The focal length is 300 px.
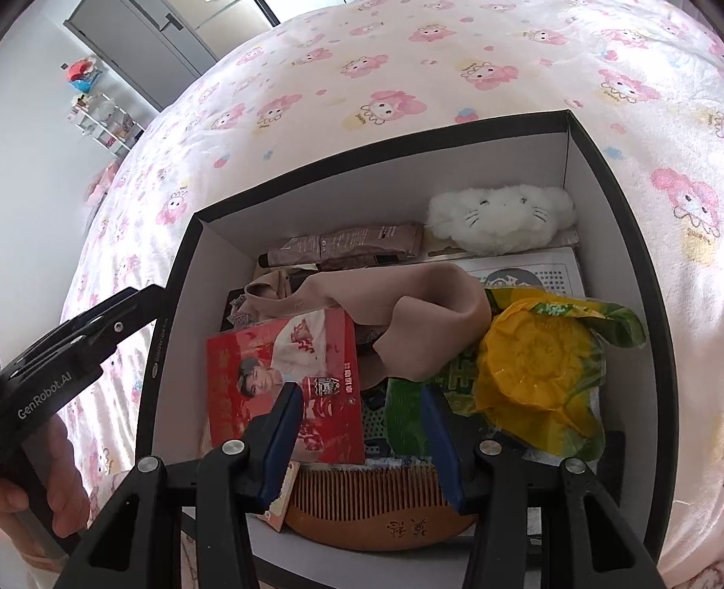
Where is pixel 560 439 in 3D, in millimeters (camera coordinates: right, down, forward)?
(74, 52, 84)

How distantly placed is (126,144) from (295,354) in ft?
8.747

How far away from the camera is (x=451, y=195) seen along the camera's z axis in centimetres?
18.5

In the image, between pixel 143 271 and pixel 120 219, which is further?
pixel 120 219

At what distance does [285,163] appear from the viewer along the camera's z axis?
13.70 inches

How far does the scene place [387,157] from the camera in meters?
0.171

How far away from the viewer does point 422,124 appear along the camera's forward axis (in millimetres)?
292

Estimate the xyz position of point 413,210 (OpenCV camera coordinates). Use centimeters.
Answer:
(3.7, -6.0, 21.0)

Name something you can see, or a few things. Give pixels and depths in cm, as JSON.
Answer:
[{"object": "brown tube", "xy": [350, 243], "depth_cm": 22.0}, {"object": "red packet", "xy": [287, 368], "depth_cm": 17.7}, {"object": "wooden comb", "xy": [380, 505], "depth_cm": 13.7}, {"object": "white plush", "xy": [502, 211], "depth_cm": 15.6}, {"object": "yellow-green snack bag", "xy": [536, 363], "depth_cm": 10.4}, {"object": "beige stocking", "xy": [414, 309], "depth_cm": 14.0}]

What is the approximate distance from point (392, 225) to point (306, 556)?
0.228 meters

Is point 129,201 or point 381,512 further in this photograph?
point 129,201

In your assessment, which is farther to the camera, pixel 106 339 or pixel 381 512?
pixel 381 512

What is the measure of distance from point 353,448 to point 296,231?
175mm

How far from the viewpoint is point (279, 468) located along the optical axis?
0.078 m

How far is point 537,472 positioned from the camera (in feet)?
0.206

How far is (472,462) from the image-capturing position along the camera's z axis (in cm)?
6.8

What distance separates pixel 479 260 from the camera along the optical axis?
0.177 metres

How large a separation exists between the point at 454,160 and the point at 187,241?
0.714 feet
